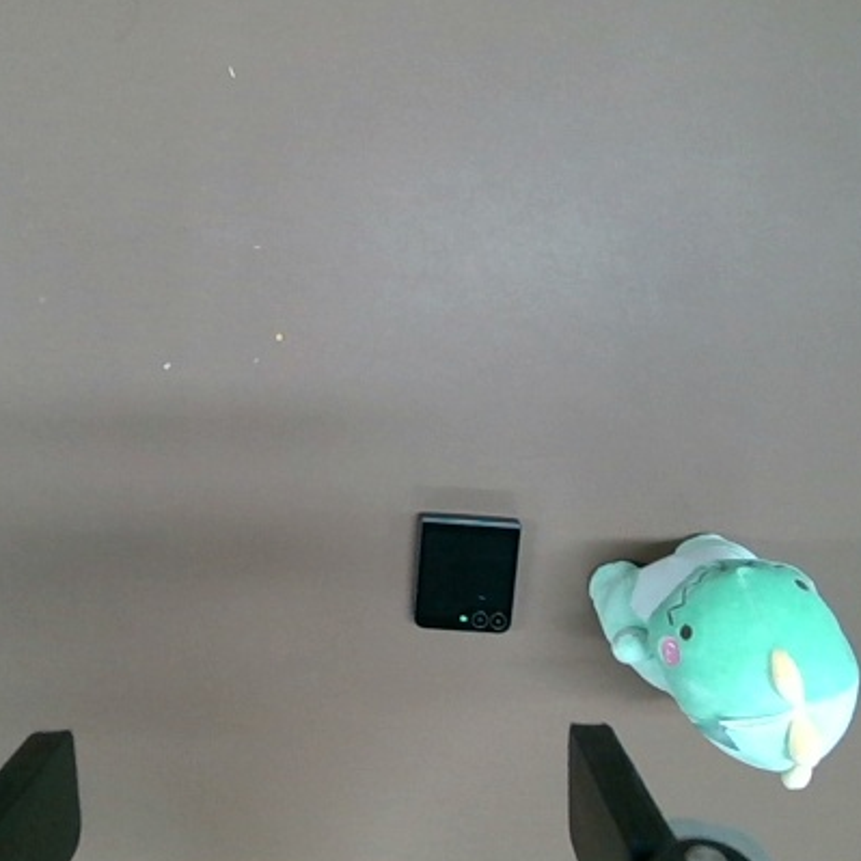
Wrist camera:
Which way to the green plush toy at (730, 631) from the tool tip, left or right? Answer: Right.
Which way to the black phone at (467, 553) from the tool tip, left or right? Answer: Right.
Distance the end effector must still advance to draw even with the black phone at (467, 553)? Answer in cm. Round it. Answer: 43 centimetres.
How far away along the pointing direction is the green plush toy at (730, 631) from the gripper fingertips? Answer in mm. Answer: 262 millimetres.
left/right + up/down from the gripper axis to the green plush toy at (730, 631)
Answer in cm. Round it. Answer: 20 centimetres right and 7 centimetres down.
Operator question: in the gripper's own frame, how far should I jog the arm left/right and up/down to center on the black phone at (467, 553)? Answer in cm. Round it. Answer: 8 centimetres right and 7 centimetres down.
